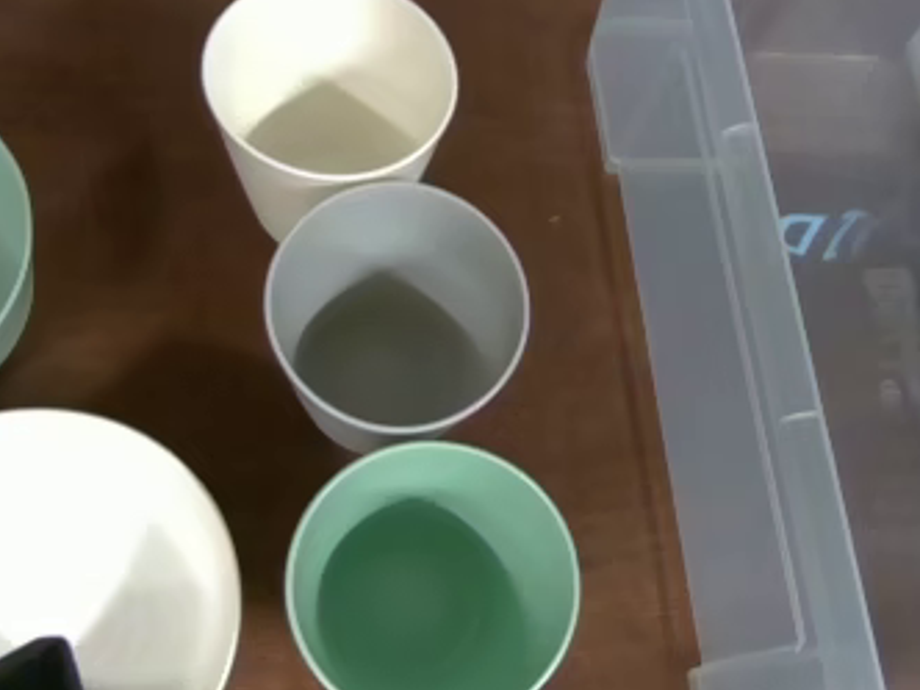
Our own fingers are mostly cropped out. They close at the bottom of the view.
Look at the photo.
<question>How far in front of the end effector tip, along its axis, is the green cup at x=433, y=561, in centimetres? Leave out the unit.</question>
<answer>18.2</answer>
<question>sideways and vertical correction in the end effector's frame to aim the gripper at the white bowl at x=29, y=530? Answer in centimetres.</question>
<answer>left: 16.1; down: 10.3</answer>
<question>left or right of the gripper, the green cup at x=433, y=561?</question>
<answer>left</answer>
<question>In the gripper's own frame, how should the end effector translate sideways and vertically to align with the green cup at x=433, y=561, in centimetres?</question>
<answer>left: 3.3; down: 12.8</answer>
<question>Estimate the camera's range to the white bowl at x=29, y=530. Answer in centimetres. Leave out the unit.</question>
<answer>28.9</answer>
